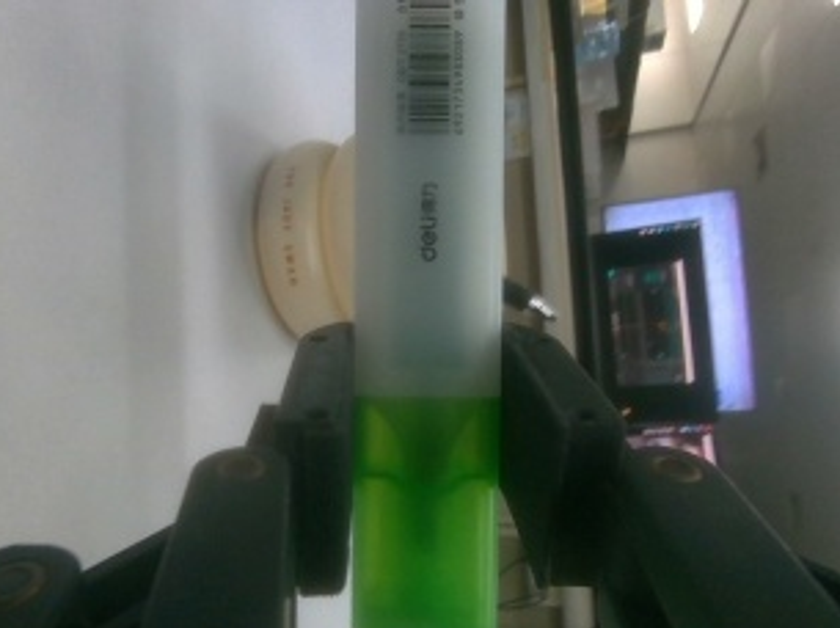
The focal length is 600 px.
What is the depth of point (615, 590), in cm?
6.5
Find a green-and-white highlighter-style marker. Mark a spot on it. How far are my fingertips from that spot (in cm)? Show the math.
Where the fingertips would meet: pixel (417, 376), depth ≈ 11.2 cm
Green-and-white highlighter-style marker: pixel (431, 61), depth ≈ 8.4 cm
Ahead = object depth − fingertip depth = 8.4 − 11.2 = -2.8 cm
Right of the fingertips ≈ 0.0 cm
Down from the fingertips ≈ -4.6 cm
Distance = √(ahead² + right² + down²) = √((-2.8)² + 0.0² + (-4.6)²) = 5.4 cm
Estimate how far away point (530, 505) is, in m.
0.077
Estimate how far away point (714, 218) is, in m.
3.180
